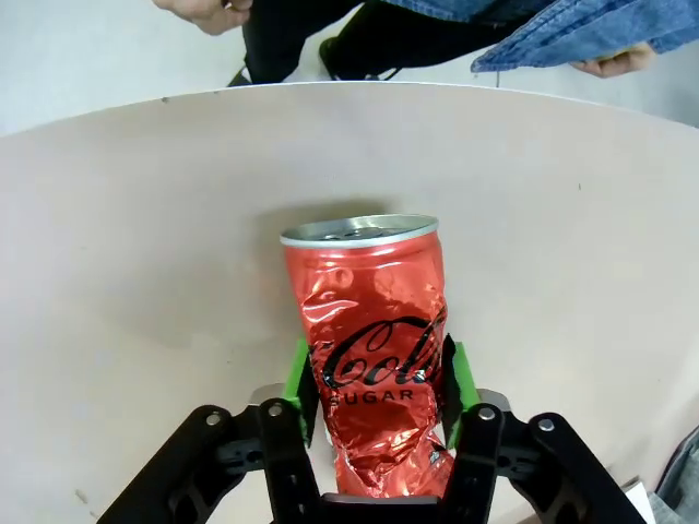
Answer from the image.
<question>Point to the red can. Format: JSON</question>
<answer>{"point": [371, 329]}</answer>
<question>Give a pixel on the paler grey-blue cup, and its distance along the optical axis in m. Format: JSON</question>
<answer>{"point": null, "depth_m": null}</answer>
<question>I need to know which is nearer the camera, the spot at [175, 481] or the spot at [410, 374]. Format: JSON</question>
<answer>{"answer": "spot at [175, 481]"}</answer>
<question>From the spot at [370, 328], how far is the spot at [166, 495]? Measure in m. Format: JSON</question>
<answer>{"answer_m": 0.074}</answer>
